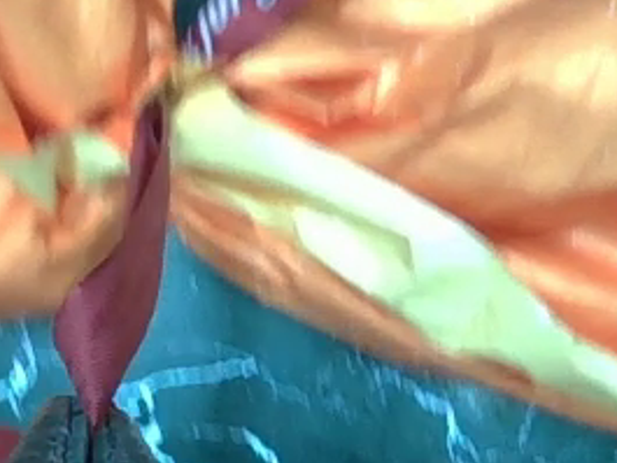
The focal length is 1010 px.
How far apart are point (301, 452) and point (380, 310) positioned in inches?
2.01

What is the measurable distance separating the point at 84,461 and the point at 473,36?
6.07 inches

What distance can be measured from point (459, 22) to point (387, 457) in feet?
0.352

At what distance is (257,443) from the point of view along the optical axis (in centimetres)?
26.1

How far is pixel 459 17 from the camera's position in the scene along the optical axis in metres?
0.242

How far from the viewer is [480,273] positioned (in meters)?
0.220

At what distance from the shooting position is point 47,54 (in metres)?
0.217

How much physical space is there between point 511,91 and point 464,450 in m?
0.092

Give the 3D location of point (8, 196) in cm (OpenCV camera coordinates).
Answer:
(-6.6, -0.8, 21.4)

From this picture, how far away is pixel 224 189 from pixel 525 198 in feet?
0.215

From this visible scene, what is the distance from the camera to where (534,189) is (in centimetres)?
23.3

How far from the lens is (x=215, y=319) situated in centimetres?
26.3

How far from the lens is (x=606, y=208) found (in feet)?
0.794

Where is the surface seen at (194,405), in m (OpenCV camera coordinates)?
(-0.030, 0.046, 0.261)

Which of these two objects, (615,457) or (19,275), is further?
(615,457)

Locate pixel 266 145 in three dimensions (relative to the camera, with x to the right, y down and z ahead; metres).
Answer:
(-0.010, -0.019, 0.226)

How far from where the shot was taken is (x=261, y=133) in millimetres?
227

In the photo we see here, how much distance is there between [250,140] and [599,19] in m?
0.076

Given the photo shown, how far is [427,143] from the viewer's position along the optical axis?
9.06 inches
